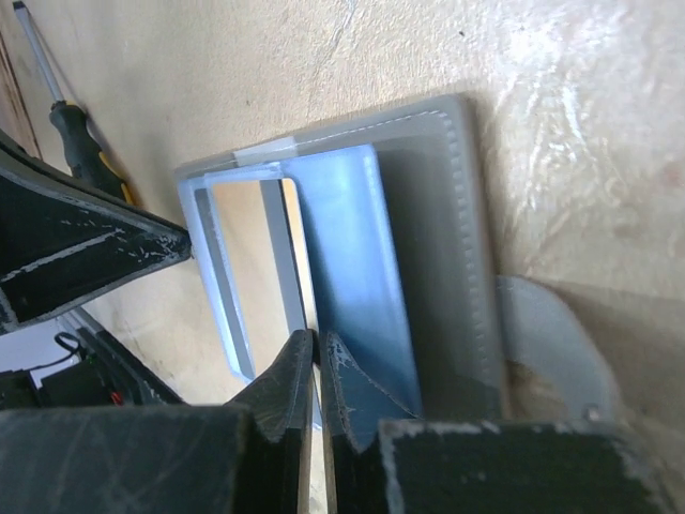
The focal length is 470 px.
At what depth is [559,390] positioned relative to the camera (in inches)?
4.09

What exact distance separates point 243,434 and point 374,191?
0.277 ft

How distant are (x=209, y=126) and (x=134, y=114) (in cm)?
7.7

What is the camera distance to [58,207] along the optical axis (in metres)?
0.19

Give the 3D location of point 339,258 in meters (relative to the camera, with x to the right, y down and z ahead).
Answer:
(-0.001, 0.000, 0.129)

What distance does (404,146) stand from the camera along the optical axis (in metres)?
0.11

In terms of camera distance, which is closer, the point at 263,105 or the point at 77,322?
the point at 263,105

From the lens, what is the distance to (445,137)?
0.336 ft

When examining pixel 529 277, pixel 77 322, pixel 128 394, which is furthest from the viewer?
pixel 77 322

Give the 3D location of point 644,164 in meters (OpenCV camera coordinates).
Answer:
(0.051, -0.016, 0.081)

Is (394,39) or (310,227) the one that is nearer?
(394,39)

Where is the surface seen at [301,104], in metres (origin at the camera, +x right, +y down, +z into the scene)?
(-0.012, -0.045, 0.139)

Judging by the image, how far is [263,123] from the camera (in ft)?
0.51

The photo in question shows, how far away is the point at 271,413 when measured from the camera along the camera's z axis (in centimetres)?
7.8

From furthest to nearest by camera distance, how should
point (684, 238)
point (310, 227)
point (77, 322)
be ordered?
1. point (77, 322)
2. point (310, 227)
3. point (684, 238)

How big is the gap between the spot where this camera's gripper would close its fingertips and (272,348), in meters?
0.04

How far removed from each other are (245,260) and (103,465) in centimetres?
15.0

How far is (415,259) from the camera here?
121mm

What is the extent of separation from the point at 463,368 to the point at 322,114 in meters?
0.08

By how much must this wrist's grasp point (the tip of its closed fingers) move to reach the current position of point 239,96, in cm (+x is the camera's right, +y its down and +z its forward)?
(-2.8, -8.4, 1.4)

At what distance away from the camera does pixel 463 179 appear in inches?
4.03

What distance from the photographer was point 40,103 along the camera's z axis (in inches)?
14.70

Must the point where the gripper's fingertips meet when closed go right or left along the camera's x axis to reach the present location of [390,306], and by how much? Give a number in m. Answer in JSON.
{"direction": "right", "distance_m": 0.020}

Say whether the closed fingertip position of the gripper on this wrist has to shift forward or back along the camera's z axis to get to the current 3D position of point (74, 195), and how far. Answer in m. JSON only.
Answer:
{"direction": "forward", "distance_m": 0.041}

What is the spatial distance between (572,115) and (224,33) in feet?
0.39

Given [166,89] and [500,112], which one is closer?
[500,112]
